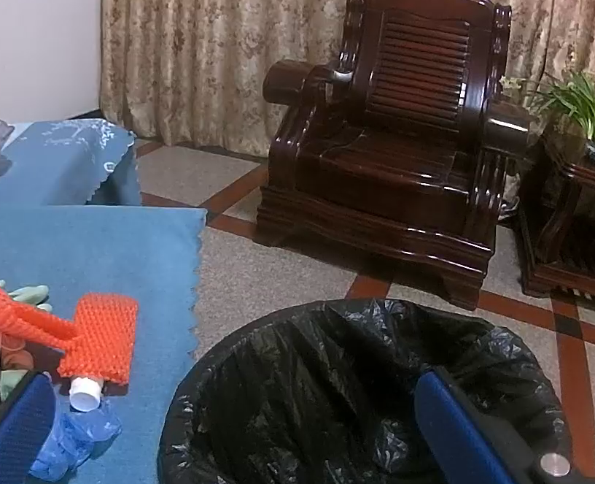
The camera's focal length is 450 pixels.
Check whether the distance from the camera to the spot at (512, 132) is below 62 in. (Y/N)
Y.

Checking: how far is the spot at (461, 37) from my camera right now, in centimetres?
Looks like 164.8 cm.

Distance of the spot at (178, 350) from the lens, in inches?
The spot at (178, 350) sits about 17.0 in away.

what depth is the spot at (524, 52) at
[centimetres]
Roughly 167.5 cm.

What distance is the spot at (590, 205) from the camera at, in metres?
That's 1.785 m.

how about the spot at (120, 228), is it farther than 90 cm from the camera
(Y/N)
N.

